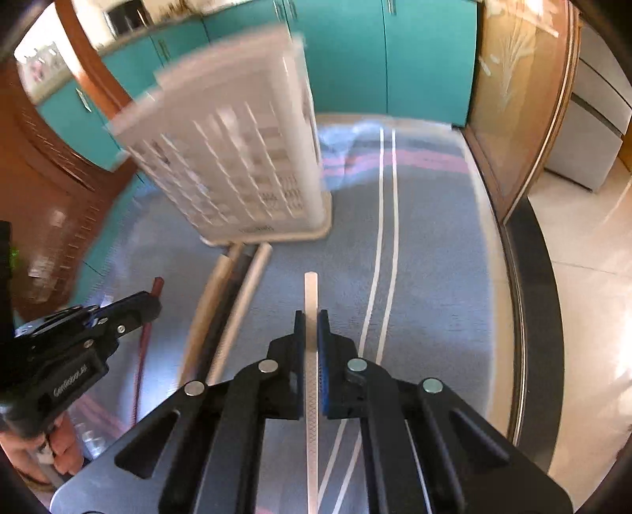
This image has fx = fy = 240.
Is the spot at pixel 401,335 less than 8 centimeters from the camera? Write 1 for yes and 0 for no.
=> 0
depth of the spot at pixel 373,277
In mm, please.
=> Roughly 194 millimeters.
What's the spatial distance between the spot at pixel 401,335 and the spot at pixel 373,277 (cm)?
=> I'd say 5.3 centimeters.
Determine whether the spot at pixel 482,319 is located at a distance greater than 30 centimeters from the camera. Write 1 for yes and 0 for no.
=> 0
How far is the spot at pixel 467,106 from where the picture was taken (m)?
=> Looks like 0.856 meters.
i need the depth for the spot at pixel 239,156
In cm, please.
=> The spot at pixel 239,156 sits about 13.9 centimeters away.
